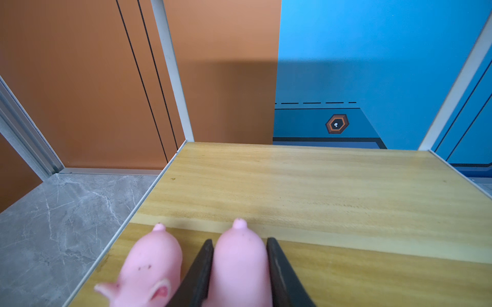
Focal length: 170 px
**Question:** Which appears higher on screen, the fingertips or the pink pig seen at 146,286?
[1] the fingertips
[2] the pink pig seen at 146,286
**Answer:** 1

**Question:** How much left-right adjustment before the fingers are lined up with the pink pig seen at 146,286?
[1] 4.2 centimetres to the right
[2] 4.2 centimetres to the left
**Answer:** 2

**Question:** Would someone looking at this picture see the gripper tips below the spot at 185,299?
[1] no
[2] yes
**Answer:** 1

